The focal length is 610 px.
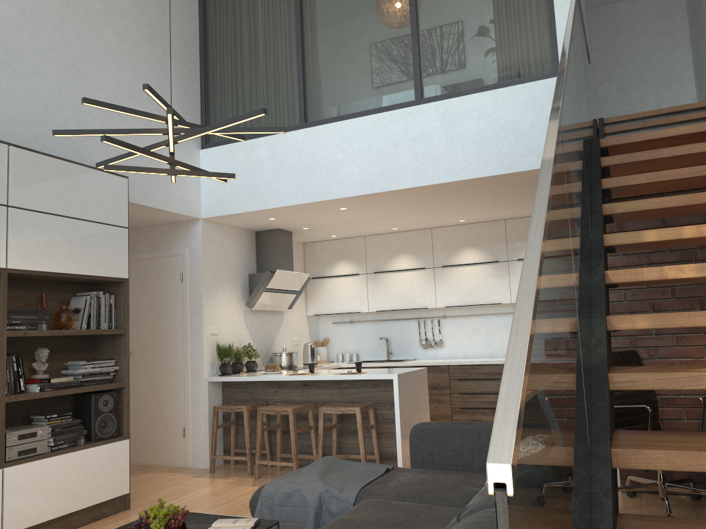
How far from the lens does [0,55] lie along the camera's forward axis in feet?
13.8

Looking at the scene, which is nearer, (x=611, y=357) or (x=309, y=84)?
(x=611, y=357)

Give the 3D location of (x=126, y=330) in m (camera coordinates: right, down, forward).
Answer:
(-1.70, 0.49, 4.59)

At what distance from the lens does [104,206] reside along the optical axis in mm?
4481

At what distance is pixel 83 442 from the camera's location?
13.8 ft

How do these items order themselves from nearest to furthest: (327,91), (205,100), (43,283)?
1. (43,283)
2. (327,91)
3. (205,100)

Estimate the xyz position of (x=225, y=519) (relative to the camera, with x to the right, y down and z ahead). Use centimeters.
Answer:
(-59, 119, 286)

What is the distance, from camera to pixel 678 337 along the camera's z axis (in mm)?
4239

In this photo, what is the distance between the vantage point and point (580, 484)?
48.9 inches

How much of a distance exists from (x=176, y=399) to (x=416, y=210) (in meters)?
3.01

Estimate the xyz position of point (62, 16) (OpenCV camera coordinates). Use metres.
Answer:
(-2.24, -1.91, 4.72)

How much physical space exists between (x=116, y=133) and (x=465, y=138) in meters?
2.95

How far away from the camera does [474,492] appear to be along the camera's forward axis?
9.71ft

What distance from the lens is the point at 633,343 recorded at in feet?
14.3

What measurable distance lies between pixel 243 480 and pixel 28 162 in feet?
9.96

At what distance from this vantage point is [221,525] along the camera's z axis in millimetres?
2765

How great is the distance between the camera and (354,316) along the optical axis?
790 centimetres

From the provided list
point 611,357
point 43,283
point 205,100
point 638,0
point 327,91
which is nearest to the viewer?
point 611,357

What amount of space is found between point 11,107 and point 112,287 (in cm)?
144

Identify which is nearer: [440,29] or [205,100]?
[440,29]

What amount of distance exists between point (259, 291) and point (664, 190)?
4.26 meters

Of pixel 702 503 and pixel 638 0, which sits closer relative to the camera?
pixel 702 503

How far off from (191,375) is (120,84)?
274 centimetres
